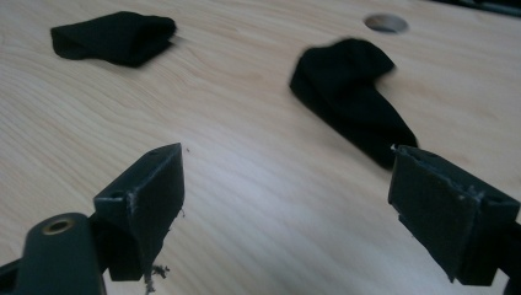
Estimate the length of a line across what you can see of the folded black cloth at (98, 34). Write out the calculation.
Actual size ≈ 12.2 cm
Opposite edges: (51, 29), (171, 44)
Size in the image = √((171 − 51)² + (44 − 29)²) = 121 px
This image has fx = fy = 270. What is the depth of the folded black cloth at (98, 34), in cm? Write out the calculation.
Depth = focal length × actual size / size in the image = 270 × 12.2 / 121 = 27.2 cm
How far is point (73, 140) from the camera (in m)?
0.210
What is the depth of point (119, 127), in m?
0.218
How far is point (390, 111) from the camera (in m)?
0.176
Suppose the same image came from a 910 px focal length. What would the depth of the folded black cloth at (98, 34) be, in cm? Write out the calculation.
Depth = focal length × actual size / size in the image = 910 × 12.2 / 121 = 91.8 cm
